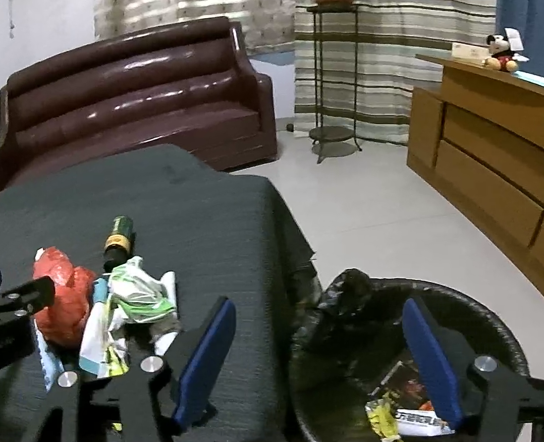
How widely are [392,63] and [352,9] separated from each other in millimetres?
441

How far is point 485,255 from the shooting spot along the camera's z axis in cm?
97.0

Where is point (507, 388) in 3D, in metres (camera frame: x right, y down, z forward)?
(0.056, 0.042, 0.052)

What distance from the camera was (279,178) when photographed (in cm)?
166.7

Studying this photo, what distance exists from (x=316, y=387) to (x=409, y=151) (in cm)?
157.9

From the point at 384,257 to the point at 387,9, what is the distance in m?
1.48

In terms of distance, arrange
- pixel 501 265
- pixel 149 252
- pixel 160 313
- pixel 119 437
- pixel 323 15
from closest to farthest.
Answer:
pixel 119 437
pixel 160 313
pixel 149 252
pixel 501 265
pixel 323 15

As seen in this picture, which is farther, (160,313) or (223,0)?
(223,0)

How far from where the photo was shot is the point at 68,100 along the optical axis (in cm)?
160.6

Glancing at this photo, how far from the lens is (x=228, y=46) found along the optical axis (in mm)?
1859

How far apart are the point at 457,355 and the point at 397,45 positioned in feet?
6.40

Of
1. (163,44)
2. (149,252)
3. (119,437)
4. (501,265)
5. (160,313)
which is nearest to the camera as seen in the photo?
(119,437)

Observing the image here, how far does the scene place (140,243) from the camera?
26.8 cm

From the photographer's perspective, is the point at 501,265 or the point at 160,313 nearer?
the point at 160,313

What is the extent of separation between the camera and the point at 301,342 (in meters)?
0.27

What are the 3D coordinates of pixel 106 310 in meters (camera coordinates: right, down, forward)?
(-0.112, 0.057, 0.180)

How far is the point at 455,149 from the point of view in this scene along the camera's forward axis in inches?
44.80

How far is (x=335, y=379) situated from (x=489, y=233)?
109.4 cm

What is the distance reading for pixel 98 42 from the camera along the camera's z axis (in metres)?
1.59

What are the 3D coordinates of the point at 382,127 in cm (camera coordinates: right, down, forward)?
(70.1, -60.9, 186.7)

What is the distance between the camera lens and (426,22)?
1355 millimetres

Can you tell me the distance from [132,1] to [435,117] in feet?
6.97

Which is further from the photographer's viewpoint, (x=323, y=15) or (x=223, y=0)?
(x=223, y=0)
